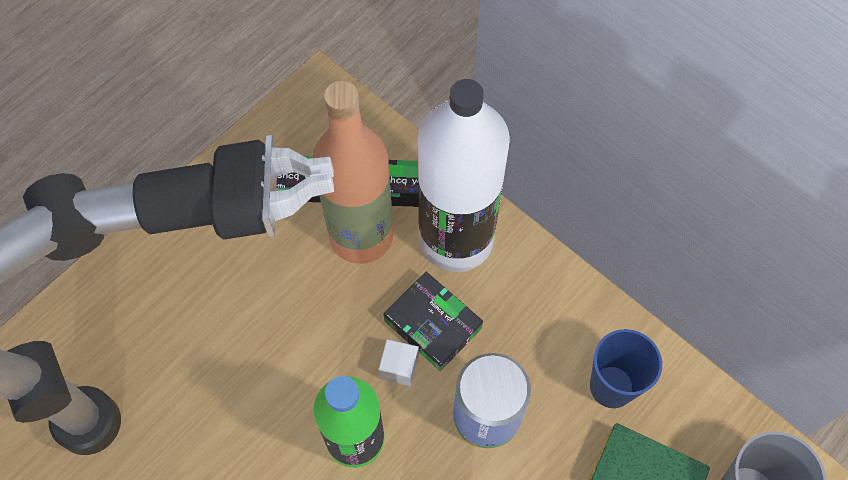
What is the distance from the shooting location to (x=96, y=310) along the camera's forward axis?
1.11 m

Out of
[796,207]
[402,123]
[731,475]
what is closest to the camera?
[731,475]

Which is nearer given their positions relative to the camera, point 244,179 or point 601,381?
point 244,179

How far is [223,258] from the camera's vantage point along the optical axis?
3.728ft

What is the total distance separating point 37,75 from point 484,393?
5.449ft

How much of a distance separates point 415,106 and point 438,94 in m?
0.06

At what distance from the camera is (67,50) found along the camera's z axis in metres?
2.25

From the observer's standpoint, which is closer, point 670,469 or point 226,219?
point 226,219

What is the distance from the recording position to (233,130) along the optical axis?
1.21 metres

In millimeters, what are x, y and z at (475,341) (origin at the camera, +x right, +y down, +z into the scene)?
(58, 114, 1095)

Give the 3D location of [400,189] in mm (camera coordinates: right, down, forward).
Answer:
(-27, -59, 1132)

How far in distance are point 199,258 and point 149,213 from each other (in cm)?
32.0

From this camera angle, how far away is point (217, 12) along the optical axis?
229.4 centimetres

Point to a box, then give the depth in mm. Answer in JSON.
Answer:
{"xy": [433, 320], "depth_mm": 1075}

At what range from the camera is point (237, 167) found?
0.83 meters

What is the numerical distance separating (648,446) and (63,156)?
1.57 metres

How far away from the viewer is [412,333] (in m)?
1.07

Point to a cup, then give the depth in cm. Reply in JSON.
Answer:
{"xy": [624, 367], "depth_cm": 106.9}

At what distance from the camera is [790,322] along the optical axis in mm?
1604
